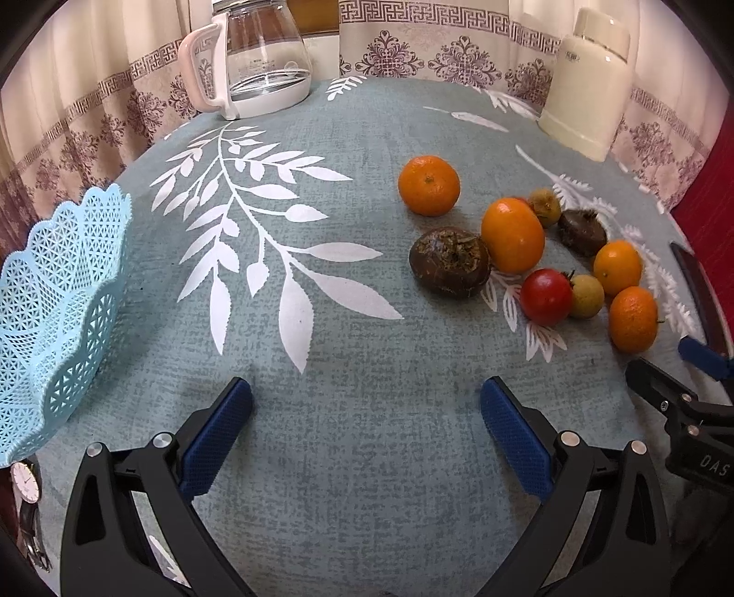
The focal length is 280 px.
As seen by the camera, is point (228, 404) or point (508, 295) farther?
point (508, 295)

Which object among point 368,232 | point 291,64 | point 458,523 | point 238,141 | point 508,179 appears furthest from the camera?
point 291,64

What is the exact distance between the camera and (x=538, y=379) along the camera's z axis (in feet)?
0.366

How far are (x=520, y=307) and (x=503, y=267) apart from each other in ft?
0.078

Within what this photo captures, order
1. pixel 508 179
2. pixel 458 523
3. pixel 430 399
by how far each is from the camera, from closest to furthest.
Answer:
pixel 458 523 < pixel 430 399 < pixel 508 179

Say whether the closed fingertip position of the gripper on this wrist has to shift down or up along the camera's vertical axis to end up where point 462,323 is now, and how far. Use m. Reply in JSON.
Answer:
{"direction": "up", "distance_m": 0.024}

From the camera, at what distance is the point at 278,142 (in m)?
0.237

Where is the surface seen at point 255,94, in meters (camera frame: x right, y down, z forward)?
(-0.150, -0.285, 0.292)

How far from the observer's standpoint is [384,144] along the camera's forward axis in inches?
8.96

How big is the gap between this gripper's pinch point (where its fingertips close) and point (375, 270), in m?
0.054

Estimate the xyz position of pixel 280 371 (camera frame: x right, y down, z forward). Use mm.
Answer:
(-36, 31, 116)

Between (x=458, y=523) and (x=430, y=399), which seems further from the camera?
(x=430, y=399)

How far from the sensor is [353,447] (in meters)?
0.098

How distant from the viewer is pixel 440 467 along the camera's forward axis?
91 mm

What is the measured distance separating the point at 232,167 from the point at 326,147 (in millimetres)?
88

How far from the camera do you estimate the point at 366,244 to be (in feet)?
0.522

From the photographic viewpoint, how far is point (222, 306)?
0.136 metres

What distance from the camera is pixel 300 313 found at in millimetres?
133

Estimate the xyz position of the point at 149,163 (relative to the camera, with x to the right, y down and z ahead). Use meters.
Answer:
(-0.262, -0.168, 0.239)

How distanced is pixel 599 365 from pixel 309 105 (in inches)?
16.01

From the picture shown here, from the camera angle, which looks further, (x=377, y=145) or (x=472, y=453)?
(x=377, y=145)

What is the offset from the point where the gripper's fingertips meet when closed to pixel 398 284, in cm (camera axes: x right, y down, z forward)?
(1.8, -4.3, 1.3)

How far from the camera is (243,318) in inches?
5.19

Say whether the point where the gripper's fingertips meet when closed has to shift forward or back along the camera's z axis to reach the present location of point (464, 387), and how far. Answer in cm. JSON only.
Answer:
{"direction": "back", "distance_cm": 1.9}

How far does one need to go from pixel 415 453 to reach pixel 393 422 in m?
0.016

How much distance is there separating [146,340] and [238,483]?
95mm

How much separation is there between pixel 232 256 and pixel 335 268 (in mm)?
64
